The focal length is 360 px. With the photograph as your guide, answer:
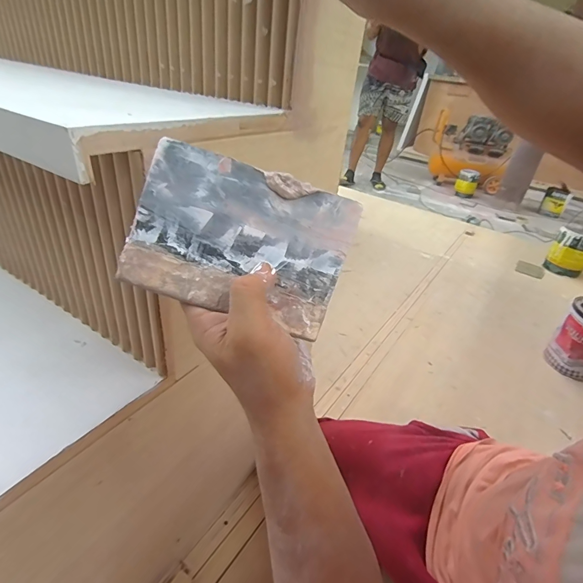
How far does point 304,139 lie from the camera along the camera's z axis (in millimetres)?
443

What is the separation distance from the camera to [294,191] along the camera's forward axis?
0.24 meters

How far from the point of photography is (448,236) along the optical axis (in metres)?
1.98

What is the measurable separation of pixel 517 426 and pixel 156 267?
3.304 ft

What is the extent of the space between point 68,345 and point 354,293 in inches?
41.82

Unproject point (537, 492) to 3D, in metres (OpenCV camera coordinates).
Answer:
(0.179, 0.147, 0.264)

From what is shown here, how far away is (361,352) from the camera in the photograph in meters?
1.08

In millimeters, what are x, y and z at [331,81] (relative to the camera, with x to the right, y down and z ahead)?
(50, -262, 453)

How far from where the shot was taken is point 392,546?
0.45 metres

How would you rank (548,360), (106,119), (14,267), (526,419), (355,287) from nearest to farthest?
1. (106,119)
2. (14,267)
3. (526,419)
4. (548,360)
5. (355,287)

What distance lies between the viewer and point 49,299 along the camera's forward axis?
1.567 feet

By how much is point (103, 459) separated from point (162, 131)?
31.4 cm

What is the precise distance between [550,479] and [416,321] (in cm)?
102.4

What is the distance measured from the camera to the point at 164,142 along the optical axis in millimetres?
241

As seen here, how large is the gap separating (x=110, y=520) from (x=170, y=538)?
158 mm

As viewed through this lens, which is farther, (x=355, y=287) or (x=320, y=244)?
(x=355, y=287)

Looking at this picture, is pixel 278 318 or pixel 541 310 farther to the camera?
pixel 541 310

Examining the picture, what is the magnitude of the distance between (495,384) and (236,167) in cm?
106.3

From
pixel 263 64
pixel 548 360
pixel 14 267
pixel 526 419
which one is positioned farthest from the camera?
pixel 548 360

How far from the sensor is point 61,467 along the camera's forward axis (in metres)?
0.32

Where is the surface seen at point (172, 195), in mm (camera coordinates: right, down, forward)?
(-77, -62, 236)

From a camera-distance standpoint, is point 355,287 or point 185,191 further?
point 355,287

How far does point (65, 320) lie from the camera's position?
0.45 meters
